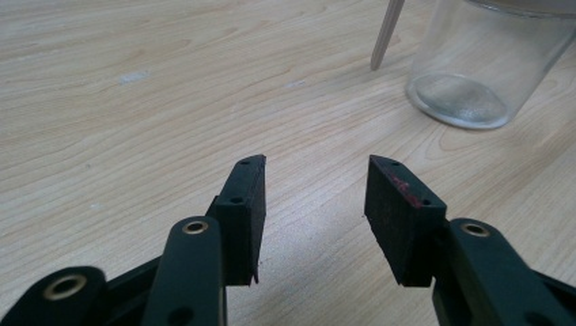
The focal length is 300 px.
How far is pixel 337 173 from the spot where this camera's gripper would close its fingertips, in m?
0.060

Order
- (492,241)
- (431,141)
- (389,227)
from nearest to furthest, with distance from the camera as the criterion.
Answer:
(492,241) → (389,227) → (431,141)

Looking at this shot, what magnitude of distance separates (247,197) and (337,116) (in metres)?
0.144

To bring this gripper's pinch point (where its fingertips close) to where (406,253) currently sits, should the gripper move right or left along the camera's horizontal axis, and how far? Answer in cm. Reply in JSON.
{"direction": "right", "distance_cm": 2.1}

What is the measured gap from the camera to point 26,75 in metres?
0.224

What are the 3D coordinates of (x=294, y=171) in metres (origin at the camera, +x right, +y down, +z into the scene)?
(0.003, 0.005, 0.170)

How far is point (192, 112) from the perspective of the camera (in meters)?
0.203

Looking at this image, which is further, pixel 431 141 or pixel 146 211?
pixel 431 141

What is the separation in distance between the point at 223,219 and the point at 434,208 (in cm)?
5.1

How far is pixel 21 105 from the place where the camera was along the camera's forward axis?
0.658ft

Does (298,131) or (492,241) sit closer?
(492,241)

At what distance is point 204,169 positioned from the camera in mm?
169

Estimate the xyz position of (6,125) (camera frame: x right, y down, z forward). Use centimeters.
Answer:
(-17.9, -2.4, 18.6)

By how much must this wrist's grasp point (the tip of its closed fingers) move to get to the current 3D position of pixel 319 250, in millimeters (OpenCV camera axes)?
(5, 33, 24)

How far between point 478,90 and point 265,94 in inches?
5.52

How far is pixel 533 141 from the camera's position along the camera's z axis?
195 millimetres

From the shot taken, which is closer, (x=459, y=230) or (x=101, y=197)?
(x=459, y=230)

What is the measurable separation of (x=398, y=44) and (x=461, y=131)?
4.99 inches

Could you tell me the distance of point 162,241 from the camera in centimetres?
13.8

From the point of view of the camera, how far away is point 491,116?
19.2 cm

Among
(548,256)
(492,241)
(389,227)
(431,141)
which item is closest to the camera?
(492,241)

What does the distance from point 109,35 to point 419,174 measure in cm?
29.3

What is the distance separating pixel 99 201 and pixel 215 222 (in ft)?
0.371

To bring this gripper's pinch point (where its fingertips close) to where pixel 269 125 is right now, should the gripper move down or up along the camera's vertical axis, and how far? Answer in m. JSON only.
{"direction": "up", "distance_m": 0.032}

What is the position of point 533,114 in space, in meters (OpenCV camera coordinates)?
(0.181, -0.036, 0.216)

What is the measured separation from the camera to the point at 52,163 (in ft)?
0.547

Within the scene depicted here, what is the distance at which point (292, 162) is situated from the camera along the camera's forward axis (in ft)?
0.574
